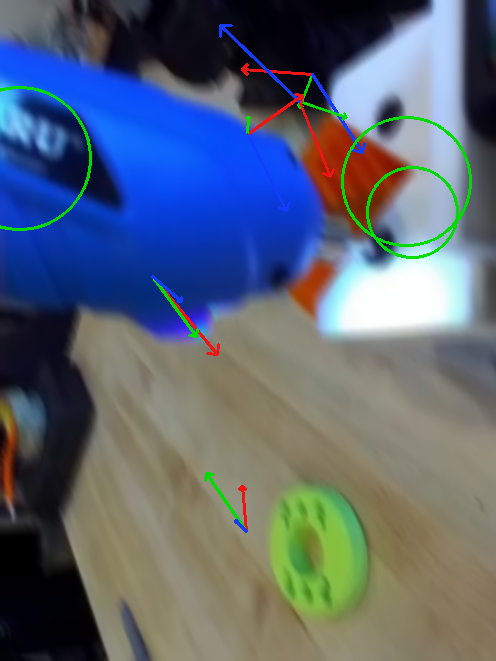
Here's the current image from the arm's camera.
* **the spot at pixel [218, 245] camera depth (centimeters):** 9.4
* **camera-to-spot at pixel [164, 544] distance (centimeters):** 56.5
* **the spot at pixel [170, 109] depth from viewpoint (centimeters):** 9.6
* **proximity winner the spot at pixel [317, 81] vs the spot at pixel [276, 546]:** spot at pixel [276, 546]
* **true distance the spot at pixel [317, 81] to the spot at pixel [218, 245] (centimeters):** 40.7
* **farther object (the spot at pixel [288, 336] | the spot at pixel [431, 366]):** spot at pixel [288, 336]
